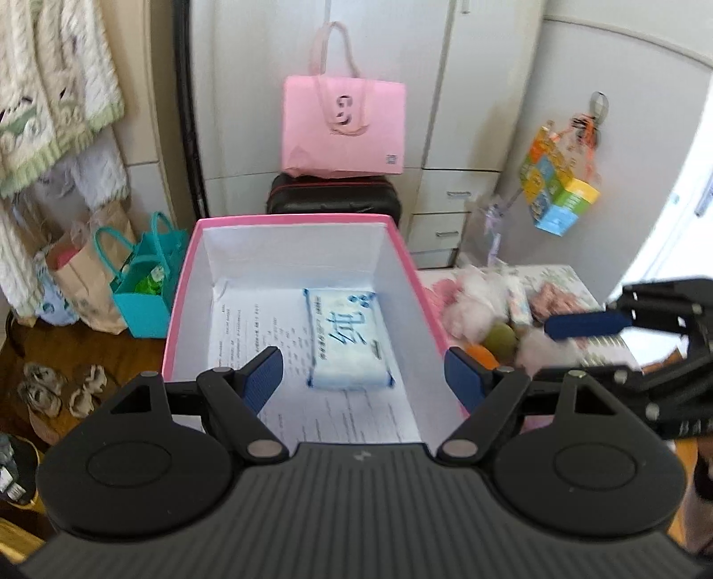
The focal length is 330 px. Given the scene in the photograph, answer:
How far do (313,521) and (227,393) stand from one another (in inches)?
2.01

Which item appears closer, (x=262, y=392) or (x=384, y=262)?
(x=262, y=392)

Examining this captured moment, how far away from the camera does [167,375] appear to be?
0.196 meters

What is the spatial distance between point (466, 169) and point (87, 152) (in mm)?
1277

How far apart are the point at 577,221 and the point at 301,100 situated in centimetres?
83.2

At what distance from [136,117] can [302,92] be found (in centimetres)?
55.3

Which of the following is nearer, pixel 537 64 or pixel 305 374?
pixel 305 374

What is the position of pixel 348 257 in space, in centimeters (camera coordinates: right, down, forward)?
(-1.2, -2.0, 38.1)

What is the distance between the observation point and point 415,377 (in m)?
0.291

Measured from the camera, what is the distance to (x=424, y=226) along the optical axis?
50.22 inches

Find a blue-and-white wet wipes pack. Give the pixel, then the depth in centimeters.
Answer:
(348, 342), 33.7 centimeters

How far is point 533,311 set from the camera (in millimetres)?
401

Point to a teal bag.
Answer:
(147, 290)

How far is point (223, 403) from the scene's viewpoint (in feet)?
0.245

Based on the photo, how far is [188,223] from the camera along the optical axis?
118.2 cm

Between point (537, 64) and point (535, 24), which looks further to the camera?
point (537, 64)

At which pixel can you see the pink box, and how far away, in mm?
[289, 218], 337 mm

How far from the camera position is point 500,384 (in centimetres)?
8.7

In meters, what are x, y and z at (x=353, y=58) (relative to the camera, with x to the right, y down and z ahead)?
(-0.016, -0.590, 0.771)

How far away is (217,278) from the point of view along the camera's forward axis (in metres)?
0.368

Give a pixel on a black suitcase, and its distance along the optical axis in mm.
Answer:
(334, 200), 839 mm

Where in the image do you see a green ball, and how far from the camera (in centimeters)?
(498,336), 34.7 centimeters
